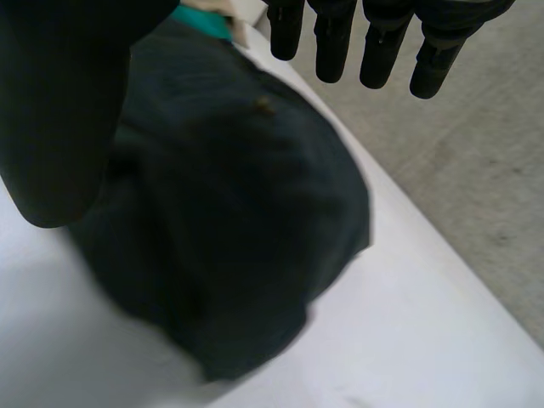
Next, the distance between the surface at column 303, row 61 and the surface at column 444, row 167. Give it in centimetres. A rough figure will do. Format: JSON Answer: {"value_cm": 43}
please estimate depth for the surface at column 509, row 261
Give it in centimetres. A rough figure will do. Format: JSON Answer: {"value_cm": 58}
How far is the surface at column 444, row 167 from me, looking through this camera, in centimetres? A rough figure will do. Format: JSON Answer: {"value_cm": 64}
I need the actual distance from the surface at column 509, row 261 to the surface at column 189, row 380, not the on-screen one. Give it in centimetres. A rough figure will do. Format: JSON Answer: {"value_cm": 62}
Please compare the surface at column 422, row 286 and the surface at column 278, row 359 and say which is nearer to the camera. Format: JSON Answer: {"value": "surface at column 278, row 359"}
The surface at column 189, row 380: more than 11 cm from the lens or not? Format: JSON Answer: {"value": true}
